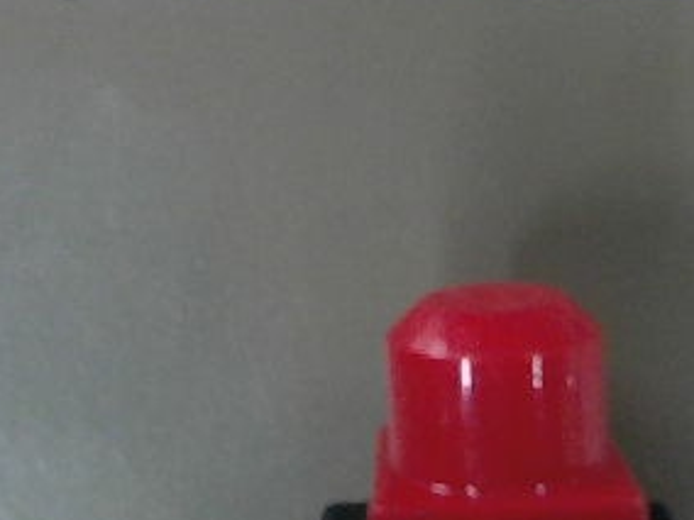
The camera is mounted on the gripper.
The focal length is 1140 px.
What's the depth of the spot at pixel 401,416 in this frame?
The camera is 14.2cm from the spot at pixel 401,416.
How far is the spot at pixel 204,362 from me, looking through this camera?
17.5cm from the camera.
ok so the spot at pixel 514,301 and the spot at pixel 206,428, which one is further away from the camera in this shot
The spot at pixel 206,428 lies farther out.
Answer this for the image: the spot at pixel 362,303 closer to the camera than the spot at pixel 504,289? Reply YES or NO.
NO.
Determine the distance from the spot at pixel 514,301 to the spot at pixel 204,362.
Looks like 5.4cm.
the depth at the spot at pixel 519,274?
Around 17.0cm.
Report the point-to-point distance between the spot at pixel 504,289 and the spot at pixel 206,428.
~5.5cm
